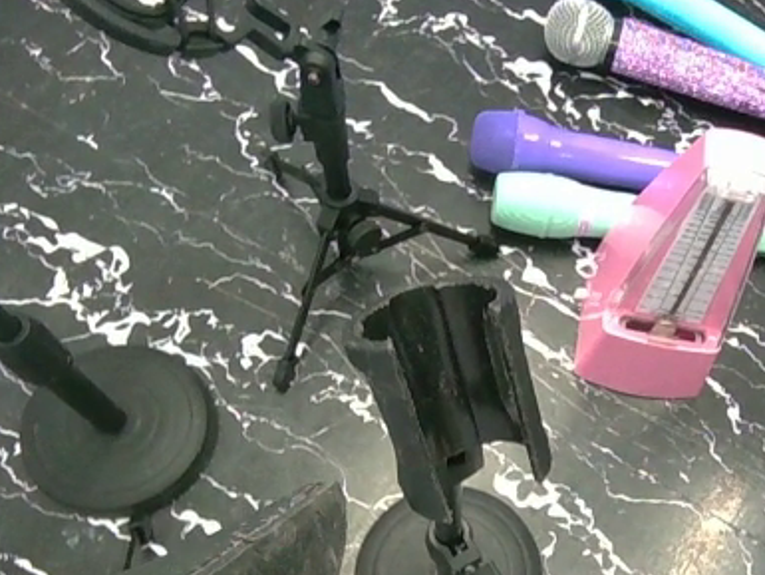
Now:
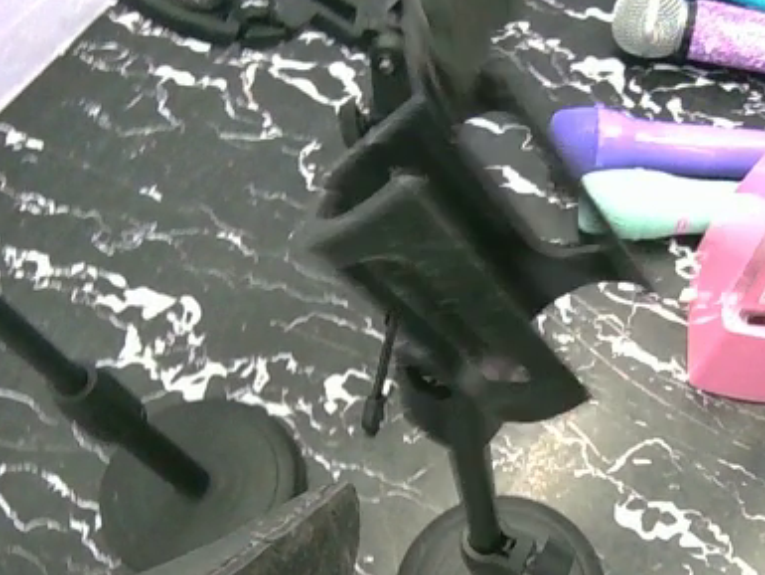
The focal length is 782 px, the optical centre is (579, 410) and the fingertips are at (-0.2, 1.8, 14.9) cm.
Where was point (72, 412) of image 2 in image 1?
[2, 353]
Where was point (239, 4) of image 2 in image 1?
[182, 16]
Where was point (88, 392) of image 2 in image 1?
[21, 340]
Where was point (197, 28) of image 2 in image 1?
[143, 40]
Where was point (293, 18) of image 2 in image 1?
[231, 32]
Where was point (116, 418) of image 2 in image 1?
[44, 363]
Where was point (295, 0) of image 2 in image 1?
[234, 12]
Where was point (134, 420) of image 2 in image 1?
[61, 365]
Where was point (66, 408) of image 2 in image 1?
out of view
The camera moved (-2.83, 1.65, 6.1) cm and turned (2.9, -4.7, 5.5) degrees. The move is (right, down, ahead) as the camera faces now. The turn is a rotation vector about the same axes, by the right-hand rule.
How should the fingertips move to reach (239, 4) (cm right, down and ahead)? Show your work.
Same point in image 1: (182, 16)
Lens distortion: small
Corrected for the turn = (182, 16) rotated by (-2.9, 4.7, -5.5) degrees = (236, 112)
Shift in y = 112 - 4 = 108 px
Pixels from centre = 112 - 410 = -298 px
Depth = (focal length × move down - pixels from centre × move ahead) / shift = (782 × 1.65 - (-298) × 6.1) / 108 = (1290.3 - (-1817.8)) / 108 = 3108.1 / 108 = 28.8 cm
Right of the camera ≈ -12.7 cm
Down from the camera ≈ -15.1 cm
Offset = (right, down, depth) - fingertips = (-12.7, -15.1, 28.8) - (-0.2, 1.8, 14.9) = (-12.5, -16.9, 13.9) cm
Is that point where the fingertips would close? no
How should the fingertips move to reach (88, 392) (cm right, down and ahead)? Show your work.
Same point in image 1: (21, 340)
Lens distortion: small
Corrected for the turn = (21, 340) rotated by (-2.9, 4.7, -5.5) degrees = (111, 430)
Shift in y = 430 - 392 = 38 px
Pixels from centre = 430 - 410 = 20 px
Depth = (focal length × move down - pixels from centre × move ahead) / shift = (782 × 1.65 - 20 × 6.1) / 38 = (1290.3 - 122) / 38 = 1168.3 / 38 = 30.7 cm
Right of the camera ≈ -19.5 cm
Down from the camera ≈ -0.7 cm
Offset = (right, down, depth) - fingertips = (-19.5, -0.7, 30.7) - (-0.2, 1.8, 14.9) = (-19.3, -2.5, 15.8) cm
Is that point where the fingertips would close? no
